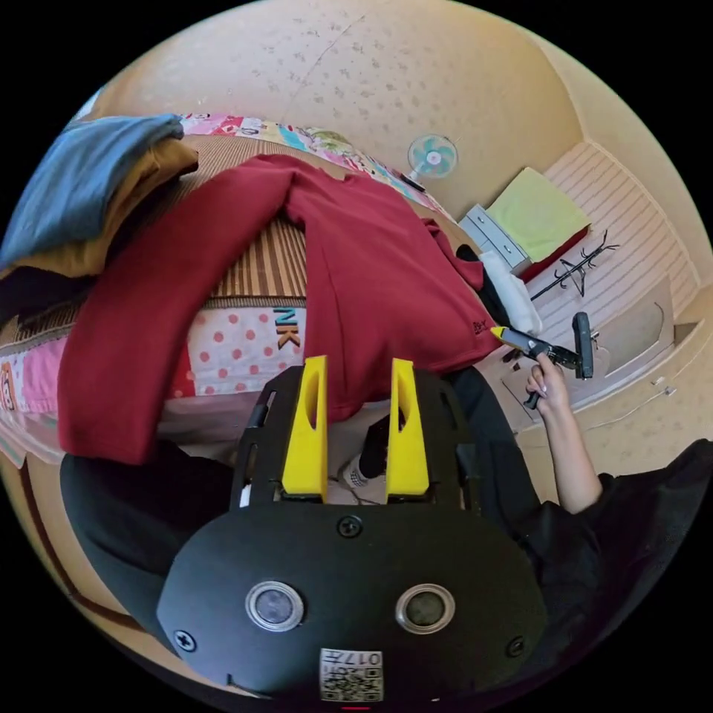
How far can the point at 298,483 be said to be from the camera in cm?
6.1

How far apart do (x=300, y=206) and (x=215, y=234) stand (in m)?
0.16

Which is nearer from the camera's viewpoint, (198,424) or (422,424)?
(422,424)

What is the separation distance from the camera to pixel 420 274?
0.35m

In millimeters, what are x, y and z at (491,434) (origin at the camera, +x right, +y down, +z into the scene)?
(252, 136, 341)

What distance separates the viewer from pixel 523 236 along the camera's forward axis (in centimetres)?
155.2

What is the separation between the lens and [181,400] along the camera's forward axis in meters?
0.15

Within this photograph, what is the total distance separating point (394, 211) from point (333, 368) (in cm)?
44.3

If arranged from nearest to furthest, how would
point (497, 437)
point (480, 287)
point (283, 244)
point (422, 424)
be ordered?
point (422, 424), point (283, 244), point (497, 437), point (480, 287)

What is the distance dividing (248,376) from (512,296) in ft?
2.53

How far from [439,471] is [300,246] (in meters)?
0.29

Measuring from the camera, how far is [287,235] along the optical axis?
255 millimetres

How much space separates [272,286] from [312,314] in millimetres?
54

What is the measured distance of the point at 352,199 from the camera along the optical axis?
0.39 meters

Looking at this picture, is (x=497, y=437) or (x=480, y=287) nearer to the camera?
(x=497, y=437)

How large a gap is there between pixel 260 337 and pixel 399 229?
373mm

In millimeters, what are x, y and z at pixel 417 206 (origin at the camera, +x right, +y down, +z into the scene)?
(304, -812, 881)

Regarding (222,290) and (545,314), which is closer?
(222,290)

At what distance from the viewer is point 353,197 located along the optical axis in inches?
15.89

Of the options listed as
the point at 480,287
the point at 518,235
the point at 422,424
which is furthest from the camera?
the point at 518,235

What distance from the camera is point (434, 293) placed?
362mm

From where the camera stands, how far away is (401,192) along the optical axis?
89.5cm

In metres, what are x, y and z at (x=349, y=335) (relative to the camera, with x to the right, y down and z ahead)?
(-0.011, -0.031, 0.232)
